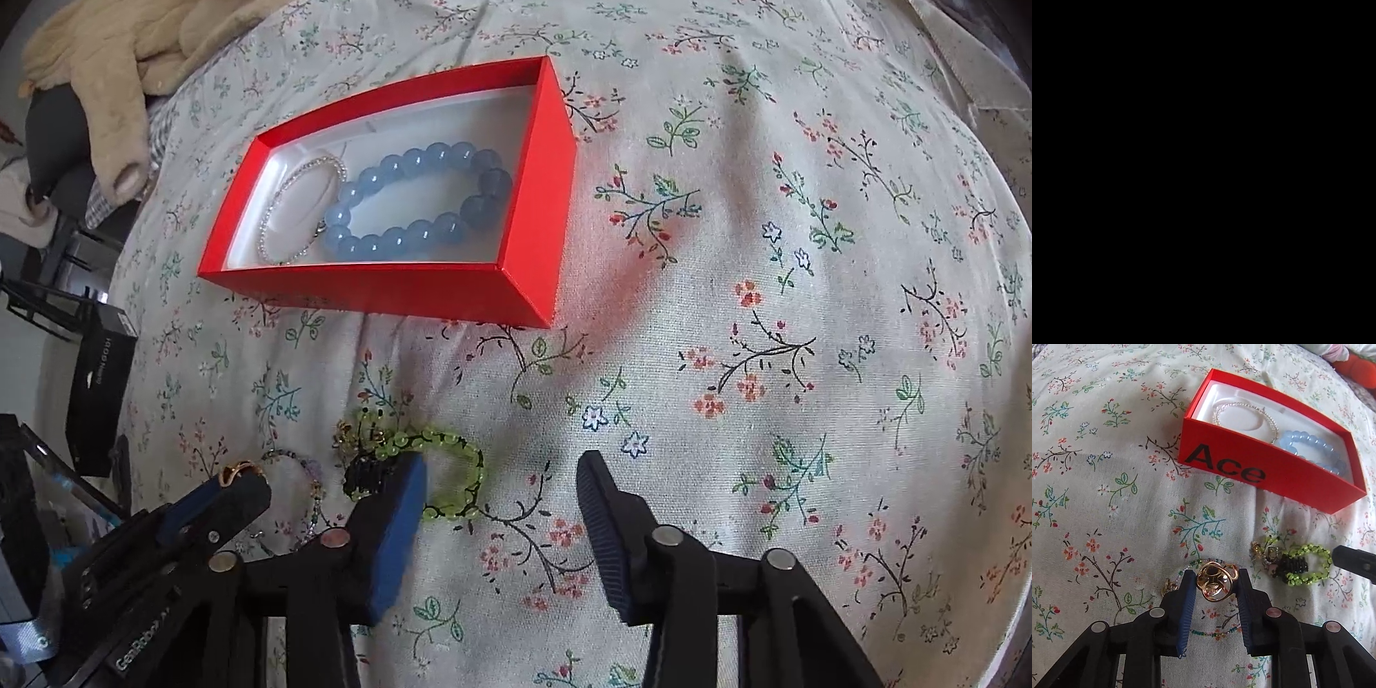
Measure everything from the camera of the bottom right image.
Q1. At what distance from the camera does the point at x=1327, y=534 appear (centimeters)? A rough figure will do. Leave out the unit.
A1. 18

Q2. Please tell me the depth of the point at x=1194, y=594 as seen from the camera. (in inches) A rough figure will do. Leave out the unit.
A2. 4

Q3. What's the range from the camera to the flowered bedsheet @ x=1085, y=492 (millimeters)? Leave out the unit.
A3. 140

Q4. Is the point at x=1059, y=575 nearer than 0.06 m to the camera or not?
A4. No

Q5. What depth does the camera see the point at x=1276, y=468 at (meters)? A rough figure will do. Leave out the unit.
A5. 0.15

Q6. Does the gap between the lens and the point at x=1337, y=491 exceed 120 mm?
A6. Yes

